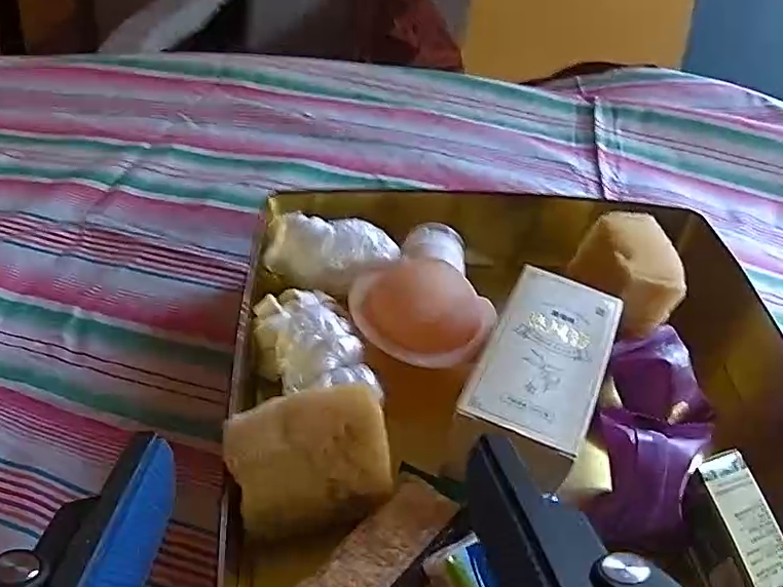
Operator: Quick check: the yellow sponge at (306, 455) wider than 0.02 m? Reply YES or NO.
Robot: YES
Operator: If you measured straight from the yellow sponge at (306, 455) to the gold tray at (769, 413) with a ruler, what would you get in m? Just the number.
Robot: 0.251
